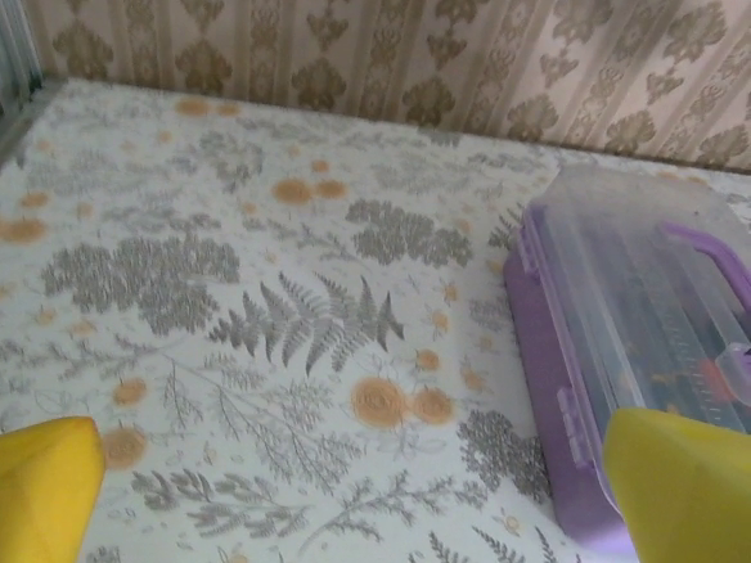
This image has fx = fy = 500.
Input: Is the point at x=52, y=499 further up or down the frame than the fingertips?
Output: down
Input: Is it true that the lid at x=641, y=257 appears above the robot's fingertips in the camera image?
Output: yes
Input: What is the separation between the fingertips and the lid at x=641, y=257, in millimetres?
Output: 320 mm
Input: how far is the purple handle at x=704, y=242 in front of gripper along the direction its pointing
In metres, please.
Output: 0.257 m
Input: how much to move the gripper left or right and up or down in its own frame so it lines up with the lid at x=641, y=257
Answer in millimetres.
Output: 201 mm right, 78 mm down
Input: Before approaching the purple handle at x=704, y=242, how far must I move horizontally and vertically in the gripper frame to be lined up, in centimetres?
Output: 25.7 cm right, 7.6 cm down
